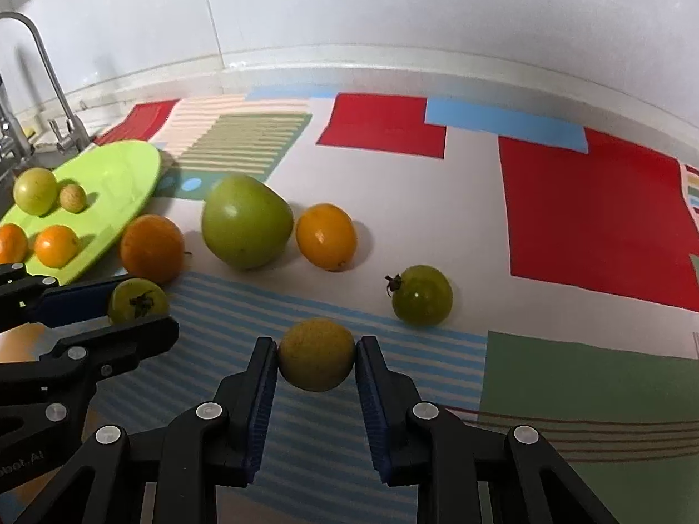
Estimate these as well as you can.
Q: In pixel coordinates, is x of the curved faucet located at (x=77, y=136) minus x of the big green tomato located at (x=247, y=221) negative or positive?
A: negative
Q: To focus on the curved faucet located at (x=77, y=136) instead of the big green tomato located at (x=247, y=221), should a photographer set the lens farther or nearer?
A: farther
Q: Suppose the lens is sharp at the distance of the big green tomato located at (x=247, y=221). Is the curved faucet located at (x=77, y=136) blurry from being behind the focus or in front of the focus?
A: behind the focus
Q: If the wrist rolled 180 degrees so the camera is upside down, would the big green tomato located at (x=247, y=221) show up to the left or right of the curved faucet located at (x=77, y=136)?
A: left
